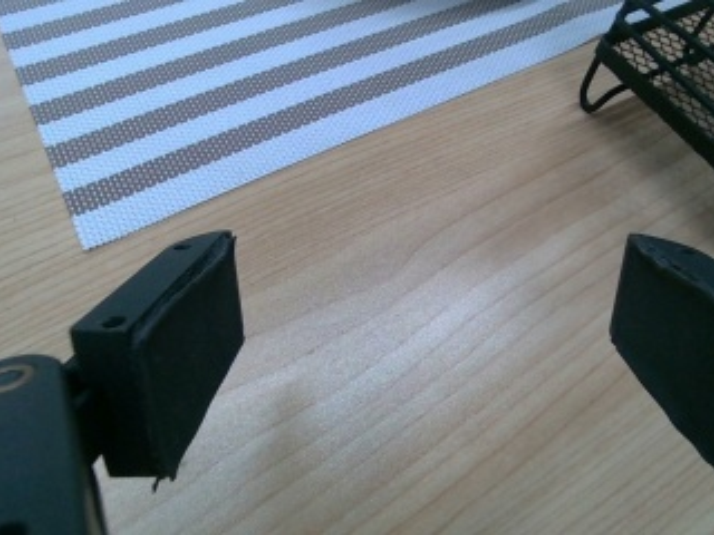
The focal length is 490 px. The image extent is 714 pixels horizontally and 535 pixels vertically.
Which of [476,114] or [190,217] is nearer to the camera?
[190,217]

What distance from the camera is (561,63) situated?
0.660 ft

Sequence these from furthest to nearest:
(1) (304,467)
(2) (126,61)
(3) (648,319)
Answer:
(2) (126,61) > (1) (304,467) > (3) (648,319)

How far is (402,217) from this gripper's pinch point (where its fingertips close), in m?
0.059

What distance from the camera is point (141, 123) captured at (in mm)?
185

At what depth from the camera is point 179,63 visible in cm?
20.0

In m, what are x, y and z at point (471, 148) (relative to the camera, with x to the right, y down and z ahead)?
(0.043, -0.045, 0.179)

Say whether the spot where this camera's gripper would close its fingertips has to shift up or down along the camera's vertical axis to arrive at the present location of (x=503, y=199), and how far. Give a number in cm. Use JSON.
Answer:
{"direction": "up", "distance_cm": 2.0}

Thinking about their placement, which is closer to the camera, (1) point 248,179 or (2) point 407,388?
(2) point 407,388

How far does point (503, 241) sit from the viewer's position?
6.31 inches

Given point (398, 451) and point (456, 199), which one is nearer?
point (398, 451)

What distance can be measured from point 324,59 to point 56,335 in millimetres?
140

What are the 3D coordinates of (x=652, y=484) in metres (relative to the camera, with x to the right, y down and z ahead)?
(0.081, 0.059, 0.125)

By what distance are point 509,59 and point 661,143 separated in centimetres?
7.1

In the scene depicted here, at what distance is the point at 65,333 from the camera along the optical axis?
14.8cm

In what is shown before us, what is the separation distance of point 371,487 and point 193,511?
0.045 metres

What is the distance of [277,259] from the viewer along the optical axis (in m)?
0.158

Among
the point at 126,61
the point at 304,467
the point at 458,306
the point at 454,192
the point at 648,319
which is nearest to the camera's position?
the point at 648,319

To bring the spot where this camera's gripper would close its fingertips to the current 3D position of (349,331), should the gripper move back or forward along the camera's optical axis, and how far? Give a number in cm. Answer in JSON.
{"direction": "forward", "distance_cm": 4.0}

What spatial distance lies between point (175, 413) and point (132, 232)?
0.336 feet

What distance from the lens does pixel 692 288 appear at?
74 millimetres

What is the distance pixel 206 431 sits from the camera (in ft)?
0.441

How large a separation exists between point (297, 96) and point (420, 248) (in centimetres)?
8.1

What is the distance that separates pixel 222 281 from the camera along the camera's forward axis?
0.308 feet

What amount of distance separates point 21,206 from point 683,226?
0.743 ft

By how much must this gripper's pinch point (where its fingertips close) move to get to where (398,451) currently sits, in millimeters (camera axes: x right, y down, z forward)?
(-2, 55, 24)

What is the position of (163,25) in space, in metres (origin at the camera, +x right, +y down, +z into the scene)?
(-0.081, -0.102, 0.211)
